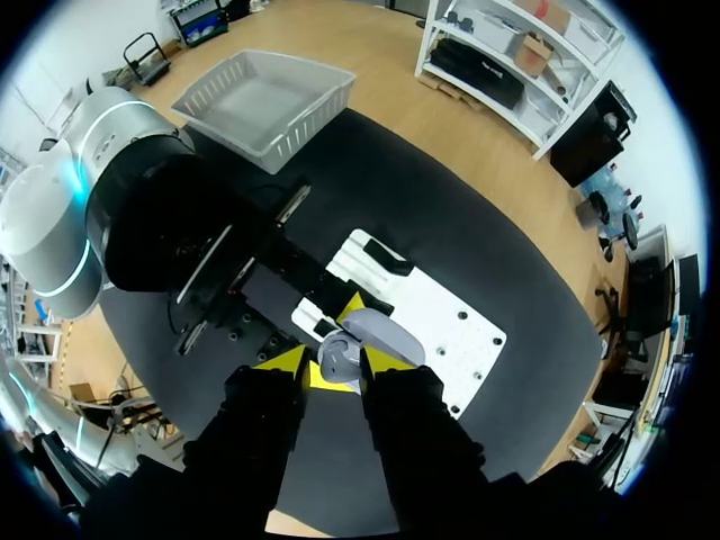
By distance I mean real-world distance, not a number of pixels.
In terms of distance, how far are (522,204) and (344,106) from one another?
1401 millimetres

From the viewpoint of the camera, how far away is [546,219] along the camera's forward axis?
1.17 m

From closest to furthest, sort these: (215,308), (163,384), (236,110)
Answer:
(215,308) < (163,384) < (236,110)

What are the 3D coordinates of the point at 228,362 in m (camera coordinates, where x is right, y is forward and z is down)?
(-0.168, 0.297, 0.146)

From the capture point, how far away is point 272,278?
32.5 cm

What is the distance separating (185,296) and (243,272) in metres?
0.04

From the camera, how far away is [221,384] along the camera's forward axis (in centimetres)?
28.9

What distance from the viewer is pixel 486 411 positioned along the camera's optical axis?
0.28 meters

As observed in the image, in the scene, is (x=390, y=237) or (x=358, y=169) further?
(x=358, y=169)

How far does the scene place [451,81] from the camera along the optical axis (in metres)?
1.29

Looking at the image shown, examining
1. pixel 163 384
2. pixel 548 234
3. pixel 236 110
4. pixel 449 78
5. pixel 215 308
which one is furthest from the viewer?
pixel 449 78

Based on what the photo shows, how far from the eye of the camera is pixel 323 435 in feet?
0.91

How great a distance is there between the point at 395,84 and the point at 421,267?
1.75 meters

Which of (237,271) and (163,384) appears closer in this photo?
(237,271)

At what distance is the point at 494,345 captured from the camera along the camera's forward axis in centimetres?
29.9

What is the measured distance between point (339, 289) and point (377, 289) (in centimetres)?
19.5

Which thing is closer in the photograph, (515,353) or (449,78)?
(515,353)

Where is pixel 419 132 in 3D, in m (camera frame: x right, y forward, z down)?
(0.474, 1.298, -0.829)

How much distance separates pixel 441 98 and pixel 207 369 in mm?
2013

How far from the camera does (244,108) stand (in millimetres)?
409

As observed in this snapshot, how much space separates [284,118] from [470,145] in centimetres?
139.0

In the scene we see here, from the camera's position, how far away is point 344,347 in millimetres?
119

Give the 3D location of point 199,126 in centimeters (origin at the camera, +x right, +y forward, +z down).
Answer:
(-27.6, 33.7, -26.0)
